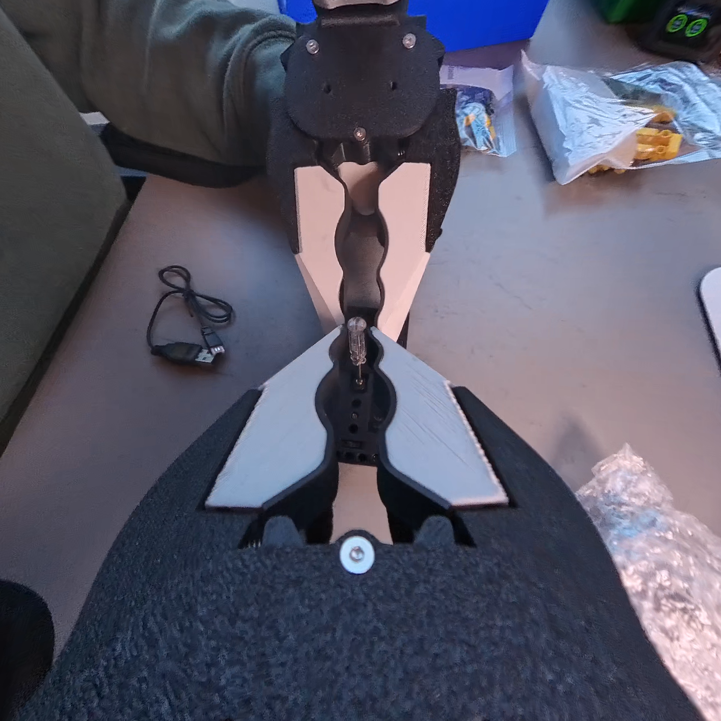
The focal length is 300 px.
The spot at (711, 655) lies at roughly 5 inches from the camera.
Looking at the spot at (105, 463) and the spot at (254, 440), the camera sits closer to the spot at (254, 440).
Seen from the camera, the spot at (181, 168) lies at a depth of 11 inches.
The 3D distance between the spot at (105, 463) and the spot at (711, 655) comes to 13 inches.
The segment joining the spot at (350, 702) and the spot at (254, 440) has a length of 2 inches.
